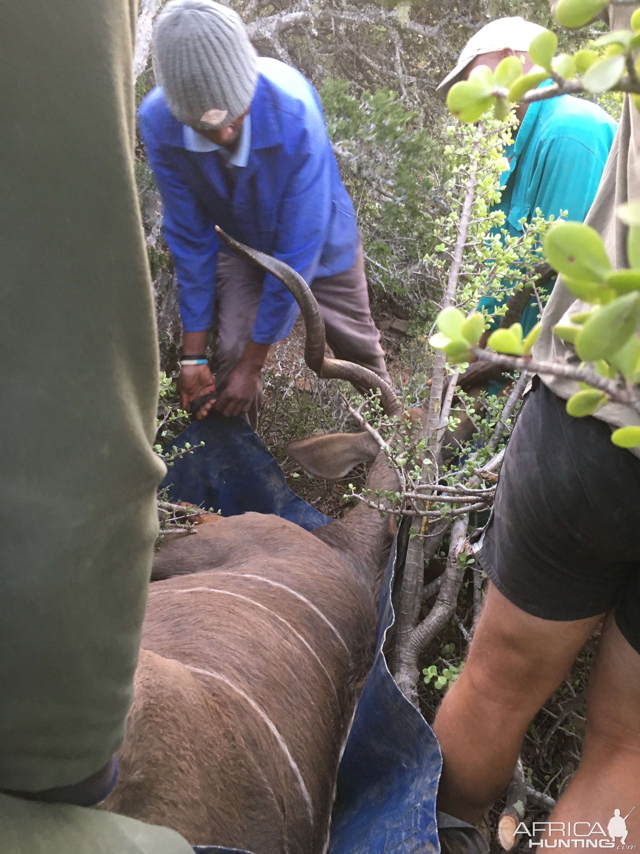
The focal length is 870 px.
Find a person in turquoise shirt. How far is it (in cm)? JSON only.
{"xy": [541, 146], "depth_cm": 202.1}
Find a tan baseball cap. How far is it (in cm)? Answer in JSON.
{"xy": [492, 43], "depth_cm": 197.0}
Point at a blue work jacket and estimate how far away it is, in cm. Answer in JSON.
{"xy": [258, 199], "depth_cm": 212.6}
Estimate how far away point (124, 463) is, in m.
0.95
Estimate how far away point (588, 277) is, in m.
0.74
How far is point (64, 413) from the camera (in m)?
0.91
